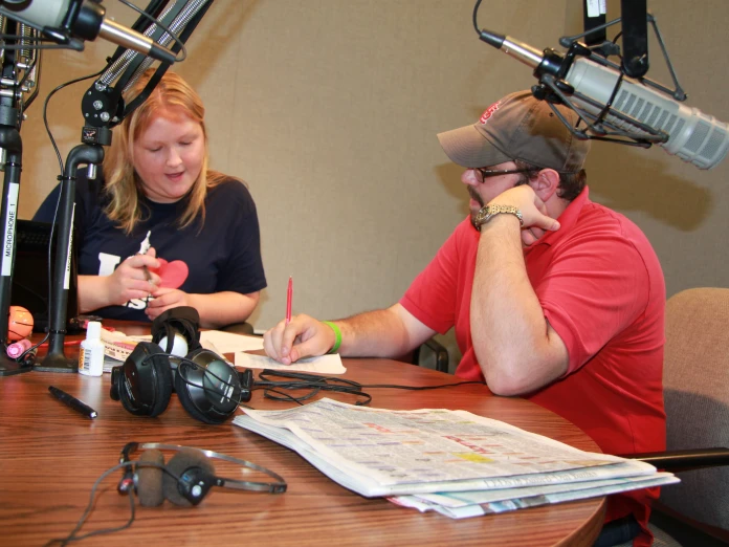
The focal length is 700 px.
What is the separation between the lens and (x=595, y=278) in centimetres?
141

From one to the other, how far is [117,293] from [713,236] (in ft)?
6.81

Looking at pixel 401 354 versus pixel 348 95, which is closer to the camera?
pixel 401 354

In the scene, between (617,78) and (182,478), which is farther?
(617,78)

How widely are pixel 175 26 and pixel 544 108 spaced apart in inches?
35.1

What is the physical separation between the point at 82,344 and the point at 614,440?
1.05 m

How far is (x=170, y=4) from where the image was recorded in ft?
3.80

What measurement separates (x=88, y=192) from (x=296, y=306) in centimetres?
123

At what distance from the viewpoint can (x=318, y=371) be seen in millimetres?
1399

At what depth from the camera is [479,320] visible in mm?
1429

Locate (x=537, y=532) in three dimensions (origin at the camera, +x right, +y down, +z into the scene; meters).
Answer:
(0.16, 0.23, 0.63)

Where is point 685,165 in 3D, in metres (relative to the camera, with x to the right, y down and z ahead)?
(1.23, -0.41, 2.67)

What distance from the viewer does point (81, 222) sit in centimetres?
217

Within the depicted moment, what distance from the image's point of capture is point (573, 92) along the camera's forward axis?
0.96m

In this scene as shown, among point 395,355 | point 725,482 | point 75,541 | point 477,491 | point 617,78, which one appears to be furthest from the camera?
point 395,355

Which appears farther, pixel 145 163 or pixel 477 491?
pixel 145 163

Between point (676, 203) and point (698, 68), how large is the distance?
0.51 meters

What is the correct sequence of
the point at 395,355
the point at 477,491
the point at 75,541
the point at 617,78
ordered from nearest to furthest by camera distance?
the point at 75,541, the point at 477,491, the point at 617,78, the point at 395,355

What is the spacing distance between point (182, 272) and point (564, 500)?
1.70m

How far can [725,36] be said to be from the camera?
2.55 meters

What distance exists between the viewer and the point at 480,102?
11.2ft

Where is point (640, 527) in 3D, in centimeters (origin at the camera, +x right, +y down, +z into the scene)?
(48, 44, 122)

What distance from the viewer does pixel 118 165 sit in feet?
7.10
